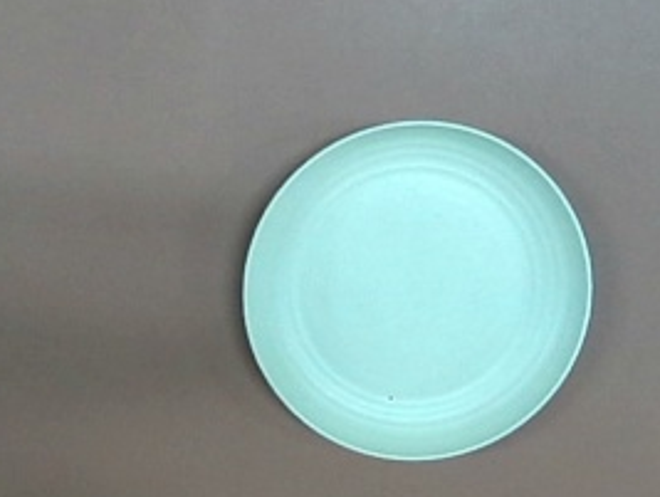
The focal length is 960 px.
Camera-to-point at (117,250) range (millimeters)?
644mm
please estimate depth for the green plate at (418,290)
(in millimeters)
638mm
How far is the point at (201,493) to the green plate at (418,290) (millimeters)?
213mm
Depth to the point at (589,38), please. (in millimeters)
614mm
